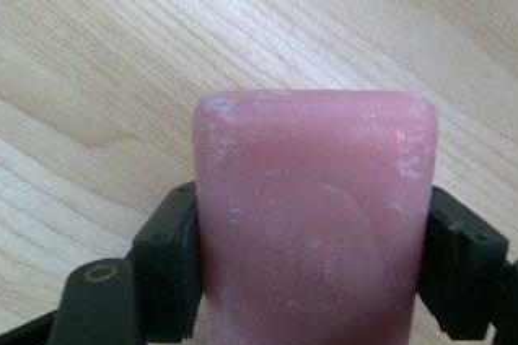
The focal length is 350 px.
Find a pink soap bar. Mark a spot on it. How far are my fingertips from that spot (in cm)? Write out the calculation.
Where the fingertips would meet: at (312, 222), depth ~ 11.2 cm
Pink soap bar: at (315, 158), depth ~ 7.1 cm
Ahead = object depth - fingertip depth = 7.1 - 11.2 = -4.1 cm
Right of the fingertips ~ -0.3 cm
Down from the fingertips ~ -1.6 cm
Total distance = sqrt(ahead**2 + right**2 + down**2) = sqrt((-4.1)**2 + (-0.3)**2 + (-1.6)**2) = 4.4 cm
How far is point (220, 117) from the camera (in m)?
0.07
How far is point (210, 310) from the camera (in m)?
0.09
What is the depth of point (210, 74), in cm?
11.8
